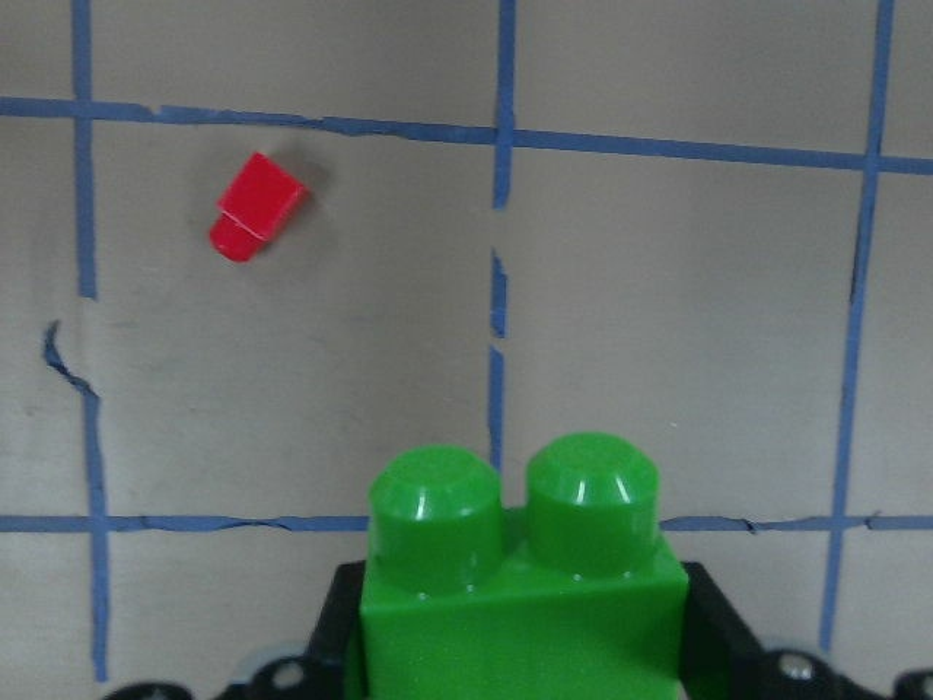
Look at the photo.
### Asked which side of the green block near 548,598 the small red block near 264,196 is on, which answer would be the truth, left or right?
left

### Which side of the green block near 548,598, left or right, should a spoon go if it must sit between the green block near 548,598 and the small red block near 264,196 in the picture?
left

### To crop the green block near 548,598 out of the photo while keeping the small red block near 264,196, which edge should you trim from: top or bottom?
bottom

